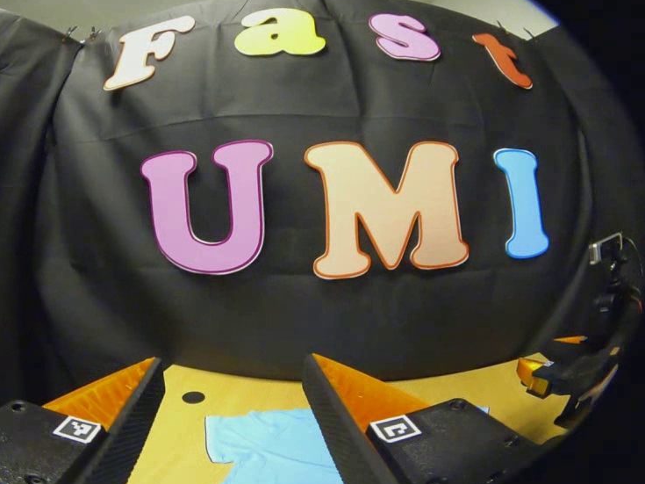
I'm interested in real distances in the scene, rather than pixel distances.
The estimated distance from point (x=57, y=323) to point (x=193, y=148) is 69.4cm.
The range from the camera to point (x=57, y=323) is 49.9cm.
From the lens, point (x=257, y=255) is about 53.2cm away.
